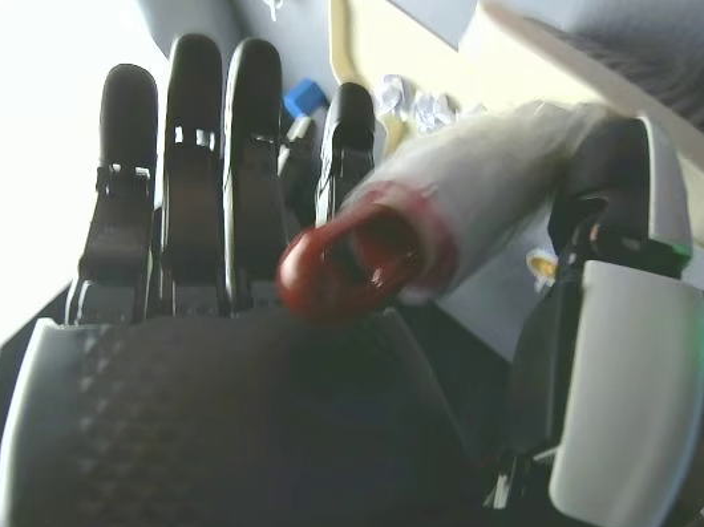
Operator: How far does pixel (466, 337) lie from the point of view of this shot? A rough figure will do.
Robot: 77cm
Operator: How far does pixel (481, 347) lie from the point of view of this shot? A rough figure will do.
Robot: 75cm
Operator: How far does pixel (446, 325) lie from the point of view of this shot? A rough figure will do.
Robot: 79cm
